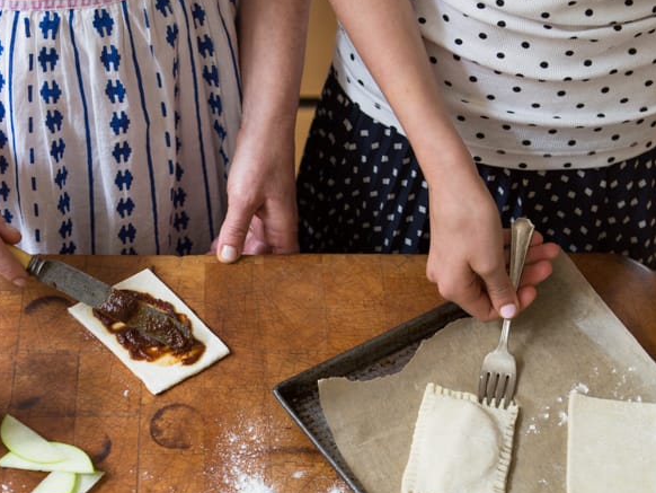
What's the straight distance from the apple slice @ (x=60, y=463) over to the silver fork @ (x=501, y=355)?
33.7 cm
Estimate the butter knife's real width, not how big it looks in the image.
1.8 cm
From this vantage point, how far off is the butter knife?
109.5 cm
